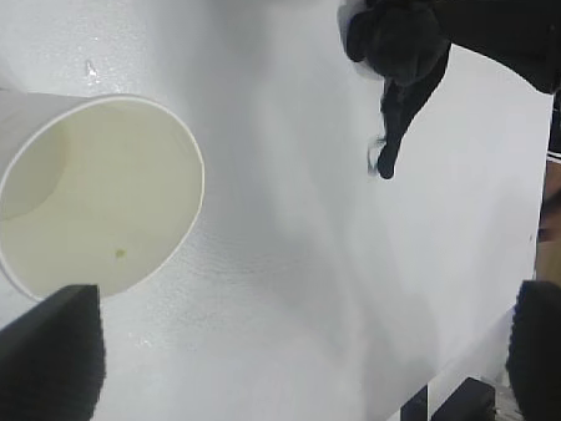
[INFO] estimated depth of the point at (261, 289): 38.9 centimeters
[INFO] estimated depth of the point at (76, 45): 26.4 centimeters
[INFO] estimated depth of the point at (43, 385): 10.1 centimeters
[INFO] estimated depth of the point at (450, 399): 63.9 centimeters
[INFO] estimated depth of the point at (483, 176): 58.1 centimeters
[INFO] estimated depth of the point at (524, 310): 11.6 centimeters
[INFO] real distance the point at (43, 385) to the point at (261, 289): 29.0 centimeters
